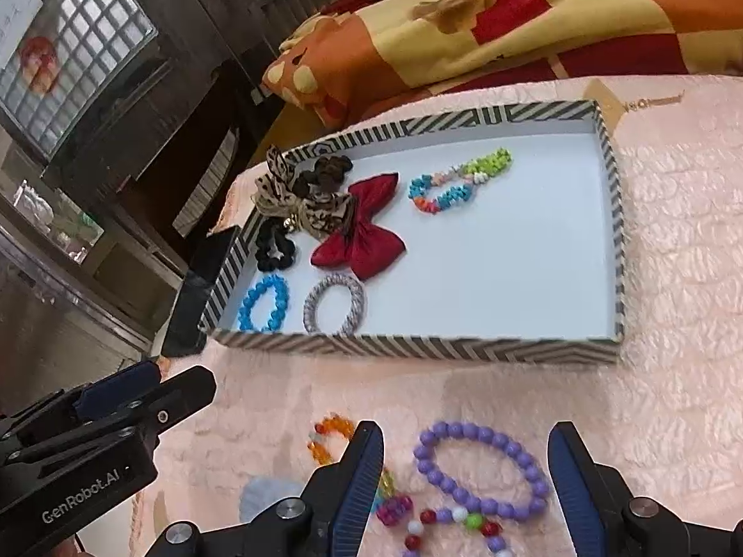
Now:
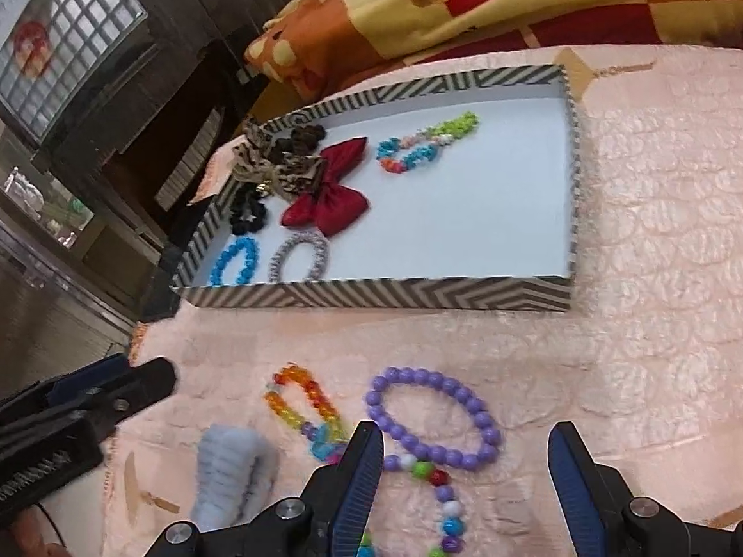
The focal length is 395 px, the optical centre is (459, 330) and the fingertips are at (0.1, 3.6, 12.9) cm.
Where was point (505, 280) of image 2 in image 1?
[557, 342]
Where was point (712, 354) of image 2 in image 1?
out of view
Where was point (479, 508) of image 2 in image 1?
[529, 556]
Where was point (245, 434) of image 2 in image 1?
[286, 483]
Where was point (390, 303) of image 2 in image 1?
[435, 356]
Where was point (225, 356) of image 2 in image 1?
[260, 399]
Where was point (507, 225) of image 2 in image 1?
[550, 275]
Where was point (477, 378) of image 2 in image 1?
[526, 433]
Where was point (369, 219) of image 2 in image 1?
[405, 263]
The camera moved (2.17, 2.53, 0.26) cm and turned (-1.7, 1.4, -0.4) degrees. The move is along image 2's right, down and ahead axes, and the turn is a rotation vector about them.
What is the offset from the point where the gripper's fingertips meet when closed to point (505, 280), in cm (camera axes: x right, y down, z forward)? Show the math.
In image 1: (557, 342)
Lens distortion: small
Corrected for the turn = (557, 342) rotated by (1.7, -1.4, 0.4) degrees = (547, 331)
Disparity in y = 331 - 280 = 51 px
Pixels from centre = 331 - 330 = 1 px
Depth = (focal length * move down - pixels from centre * move ahead) / disparity = (395 * 2.53 - 1 * 0.26) / 51 = (999.35 - 0.26) / 51 = 999.09 / 51 = 19.6 cm
Right of the camera = (x - centre x) * depth / focal length = (505 - 459) * 19.6 / 395 = 2.3 cm
Down from the camera = (y - centre y) * depth / focal length = (280 - 330) * 19.6 / 395 = -2.5 cm
From the fingertips = (right, down, depth) - fingertips = (2.3, -2.5, 19.6) - (0.1, 3.6, 12.9) = (2.2, -6.1, 6.7) cm
Between the fingers? no
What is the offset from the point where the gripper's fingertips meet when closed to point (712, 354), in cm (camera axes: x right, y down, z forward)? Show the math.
In image 1: out of view, so can't triangulate
Estimated depth ≈ 18.5 cm
Right of the camera ≈ 13.9 cm
Down from the camera ≈ 1.3 cm
From the fingertips = (right, down, depth) - fingertips = (13.9, 1.3, 18.5) - (0.1, 3.6, 12.9) = (13.8, -2.3, 5.6) cm
Between the fingers? no
